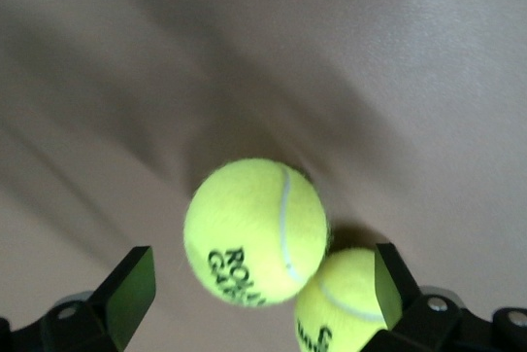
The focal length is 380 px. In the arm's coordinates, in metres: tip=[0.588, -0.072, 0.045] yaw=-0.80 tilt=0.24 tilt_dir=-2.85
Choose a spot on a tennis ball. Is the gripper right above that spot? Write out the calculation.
Tennis ball: pixel (257, 232)
Going straight down, the gripper lands at: (264, 258)
Error right in the picture ≈ 0.000 m
Error up in the picture ≈ 0.021 m
Picture right, in the arm's axes = (cos(yaw), sin(yaw)) = (cos(-0.80), sin(-0.80)) = (0.697, -0.717)
Picture up, in the arm's axes = (-sin(yaw), cos(yaw)) = (0.717, 0.697)
Move = error right × picture right + error up × picture up = 0.000 × (0.697, -0.717) + 0.021 × (0.717, 0.697) = (0.015, 0.015) m
Target = tip + move = (0.588, -0.072) + (0.015, 0.015) = (0.603, -0.057) m
Distance to move = √(0.015² + 0.015²) = 0.021 m
Lined up (within 0.02 m)? 0.021 ≥ 0.02, so no
